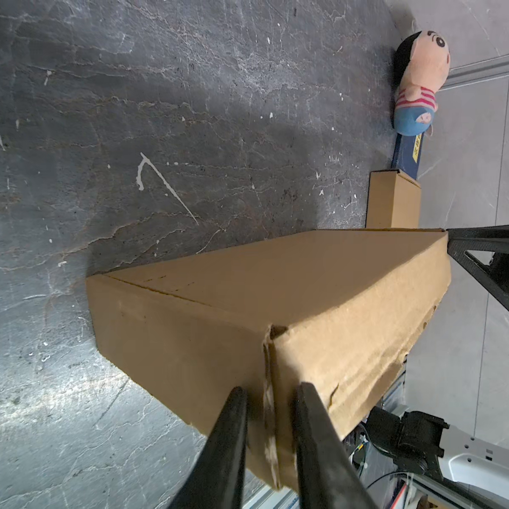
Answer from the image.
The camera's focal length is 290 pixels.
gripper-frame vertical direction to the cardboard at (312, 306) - up
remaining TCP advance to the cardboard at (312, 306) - 0.023 m
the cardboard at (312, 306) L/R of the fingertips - right
